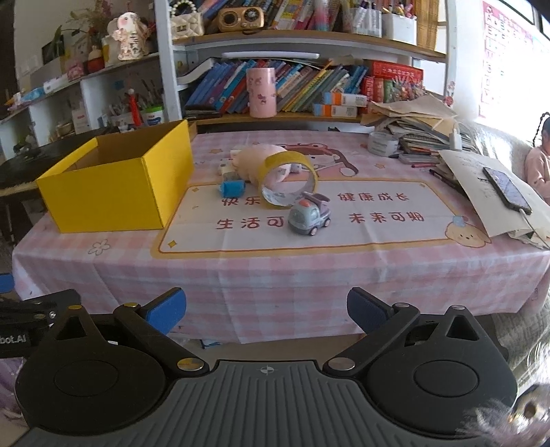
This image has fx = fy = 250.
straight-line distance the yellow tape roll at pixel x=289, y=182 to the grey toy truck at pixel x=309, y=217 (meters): 0.160
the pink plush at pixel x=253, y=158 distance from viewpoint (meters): 0.424
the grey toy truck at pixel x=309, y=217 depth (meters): 0.329
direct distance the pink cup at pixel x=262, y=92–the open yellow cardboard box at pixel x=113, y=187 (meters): 0.561
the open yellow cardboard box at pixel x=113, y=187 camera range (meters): 0.320
